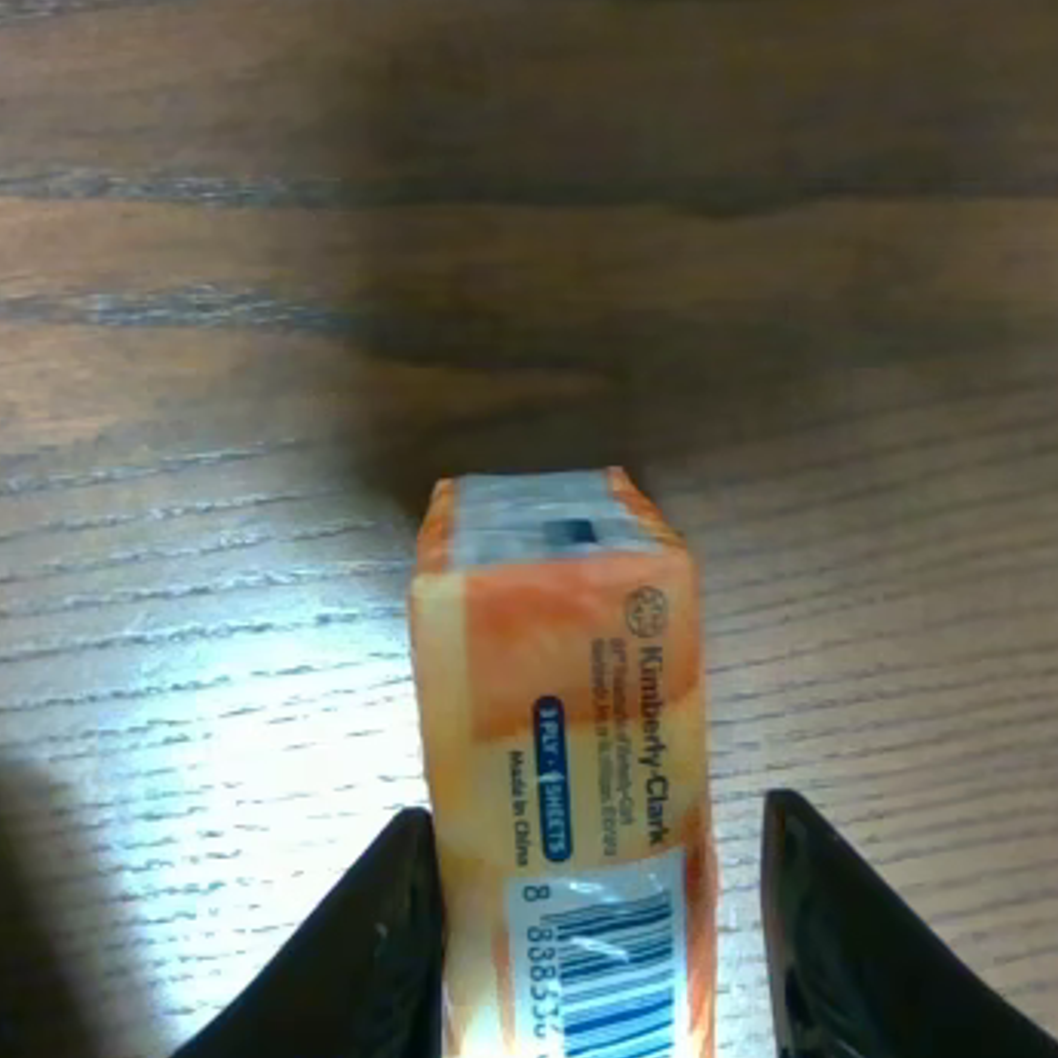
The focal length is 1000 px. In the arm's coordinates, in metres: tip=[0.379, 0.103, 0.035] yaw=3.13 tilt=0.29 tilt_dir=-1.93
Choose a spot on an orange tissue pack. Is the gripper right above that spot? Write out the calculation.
Orange tissue pack: pixel (562, 682)
Spot straight below the gripper: (577, 888)
Offset right in the image ≈ -0.002 m
Offset up in the image ≈ 0.023 m
Image right, in the arm's axes = (cos(yaw), sin(yaw)) = (cos(3.13), sin(3.13)) = (-1.000, 0.012)
Image up, in the arm's axes = (-sin(yaw), cos(yaw)) = (-0.012, -1.000)
Move = offset right * image right + offset up * image up = -0.002 * (-1.000, 0.012) + 0.023 * (-0.012, -1.000) = (0.002, -0.023) m
Target = tip + move = (0.379, 0.103) + (0.002, -0.023) = (0.381, 0.080) m
Length of the move = sqrt(0.002^2 + (-0.023)^2) = 0.023 m
Lined up (within 0.02 m)? 0.023 >= 0.02, so no
